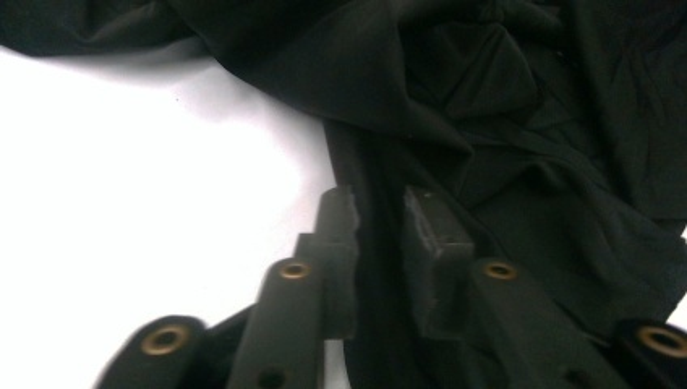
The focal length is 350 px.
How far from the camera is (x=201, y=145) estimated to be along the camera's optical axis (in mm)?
119

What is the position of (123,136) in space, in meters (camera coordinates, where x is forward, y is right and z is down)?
(0.117, -0.073, -0.019)

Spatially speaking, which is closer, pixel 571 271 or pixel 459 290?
pixel 459 290

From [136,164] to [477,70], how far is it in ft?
0.405

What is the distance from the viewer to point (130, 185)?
11.0 cm

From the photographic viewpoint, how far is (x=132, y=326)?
9.4cm

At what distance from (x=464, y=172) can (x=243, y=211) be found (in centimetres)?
7.2

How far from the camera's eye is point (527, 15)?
15.8cm

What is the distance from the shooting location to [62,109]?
4.63 inches

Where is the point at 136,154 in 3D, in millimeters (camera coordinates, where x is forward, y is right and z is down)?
(115, -68, -13)

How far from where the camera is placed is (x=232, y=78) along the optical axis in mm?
130

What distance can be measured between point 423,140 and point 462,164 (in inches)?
0.63

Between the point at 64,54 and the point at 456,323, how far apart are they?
14.7 cm

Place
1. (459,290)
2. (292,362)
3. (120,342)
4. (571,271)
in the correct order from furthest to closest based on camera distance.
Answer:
(571,271) → (120,342) → (459,290) → (292,362)

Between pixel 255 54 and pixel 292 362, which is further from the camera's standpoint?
pixel 255 54

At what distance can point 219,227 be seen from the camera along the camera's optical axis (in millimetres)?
109

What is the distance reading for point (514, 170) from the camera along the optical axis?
0.119 m
